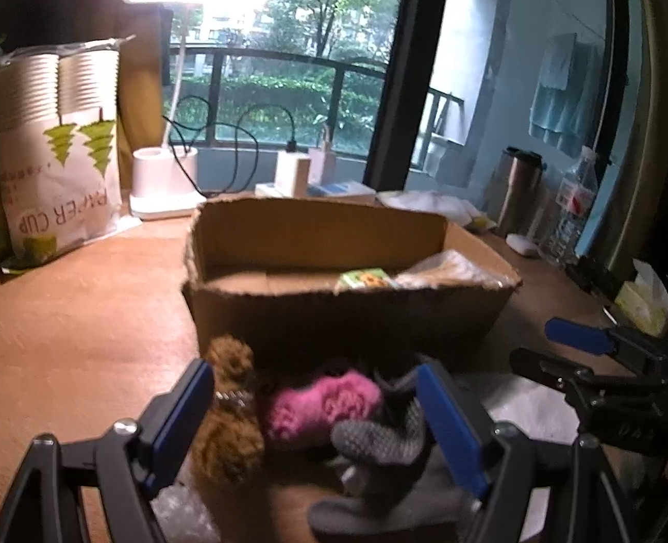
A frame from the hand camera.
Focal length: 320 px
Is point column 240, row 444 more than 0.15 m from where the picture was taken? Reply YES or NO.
NO
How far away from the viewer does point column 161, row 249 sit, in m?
Roughly 0.290 m
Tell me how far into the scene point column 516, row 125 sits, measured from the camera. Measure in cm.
Roughly 174.5 cm
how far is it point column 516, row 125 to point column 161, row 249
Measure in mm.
Roughly 2278 mm
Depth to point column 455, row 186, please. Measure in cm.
Roughly 218.8 cm
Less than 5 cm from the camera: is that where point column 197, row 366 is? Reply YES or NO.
NO
